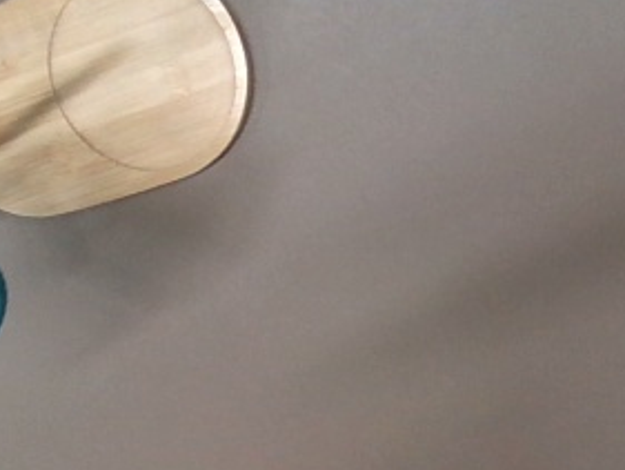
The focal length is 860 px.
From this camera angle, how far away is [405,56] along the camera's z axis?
0.539 meters

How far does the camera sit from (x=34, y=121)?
58.7cm

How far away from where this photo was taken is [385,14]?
53.5 centimetres

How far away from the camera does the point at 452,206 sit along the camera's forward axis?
55.5cm

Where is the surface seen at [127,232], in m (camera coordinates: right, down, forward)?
(-0.123, 0.000, 0.600)

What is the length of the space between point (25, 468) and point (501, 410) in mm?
363

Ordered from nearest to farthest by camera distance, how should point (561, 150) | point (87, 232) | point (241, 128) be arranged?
point (561, 150) < point (241, 128) < point (87, 232)

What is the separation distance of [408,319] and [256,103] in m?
0.170

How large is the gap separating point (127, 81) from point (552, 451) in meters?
0.375

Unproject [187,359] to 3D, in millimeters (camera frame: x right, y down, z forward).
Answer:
(-87, 89, 616)

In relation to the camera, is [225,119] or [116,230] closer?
[225,119]

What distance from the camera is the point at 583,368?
564 millimetres

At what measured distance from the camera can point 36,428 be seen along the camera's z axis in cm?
65.3

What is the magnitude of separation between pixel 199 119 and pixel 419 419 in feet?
0.820

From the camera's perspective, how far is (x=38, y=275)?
620 mm

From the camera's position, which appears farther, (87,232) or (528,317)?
(87,232)

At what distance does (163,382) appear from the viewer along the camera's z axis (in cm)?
62.3

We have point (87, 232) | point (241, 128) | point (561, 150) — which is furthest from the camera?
point (87, 232)

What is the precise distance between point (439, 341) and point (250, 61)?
218mm

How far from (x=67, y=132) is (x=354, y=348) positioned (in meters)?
0.234

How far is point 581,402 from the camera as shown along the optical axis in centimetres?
57.0

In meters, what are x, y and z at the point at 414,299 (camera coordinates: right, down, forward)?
(0.069, 0.044, 0.575)

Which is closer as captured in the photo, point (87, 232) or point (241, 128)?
point (241, 128)
